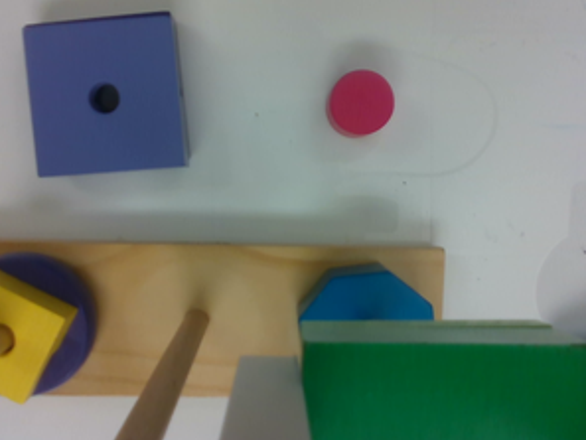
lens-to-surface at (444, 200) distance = 35.6 centimetres
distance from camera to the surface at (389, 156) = 35.4 centimetres
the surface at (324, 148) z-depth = 35.3 centimetres
